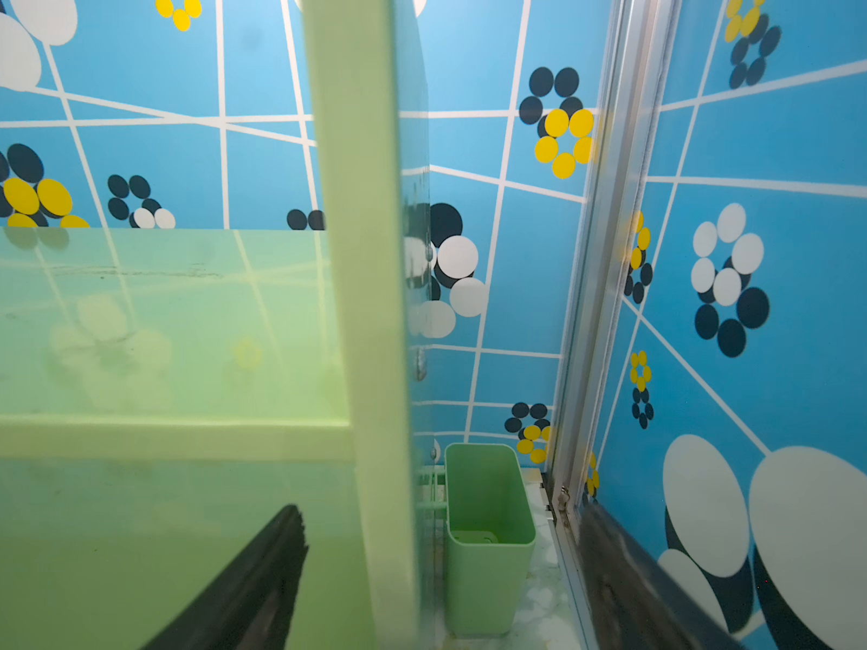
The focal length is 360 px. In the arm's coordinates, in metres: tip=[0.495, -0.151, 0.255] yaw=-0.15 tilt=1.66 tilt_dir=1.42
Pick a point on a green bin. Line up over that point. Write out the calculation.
Green bin: pixel (489, 483)
Where the gripper would land: (436, 544)
Offset right in the picture: about 0.052 m
Offset up in the picture: about 0.177 m
Picture right, in the arm's axes = (cos(yaw), sin(yaw)) = (cos(-0.15), sin(-0.15)) = (0.989, -0.149)
Picture up, in the arm's axes = (-sin(yaw), cos(yaw)) = (0.149, 0.989)
Move = offset right * picture right + offset up * picture up = 0.052 * (0.989, -0.149) + 0.177 * (0.149, 0.989) = (0.078, 0.167) m
Target = tip + move = (0.495, -0.151) + (0.078, 0.167) = (0.573, 0.016) m
Length of the move = sqrt(0.078^2 + 0.167^2) = 0.184 m
Lined up already (within 0.02 m)? 0.184 >= 0.02, so no
